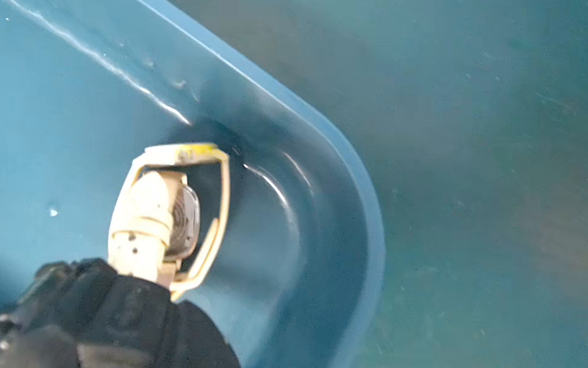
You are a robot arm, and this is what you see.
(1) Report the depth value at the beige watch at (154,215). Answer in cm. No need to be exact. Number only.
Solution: 14
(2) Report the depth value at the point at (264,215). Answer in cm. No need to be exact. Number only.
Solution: 20
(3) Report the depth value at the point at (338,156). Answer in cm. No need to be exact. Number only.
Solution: 15
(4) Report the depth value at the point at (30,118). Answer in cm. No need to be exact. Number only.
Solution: 18
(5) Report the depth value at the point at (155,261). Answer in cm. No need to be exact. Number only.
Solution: 15
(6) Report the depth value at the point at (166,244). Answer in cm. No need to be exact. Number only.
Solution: 15
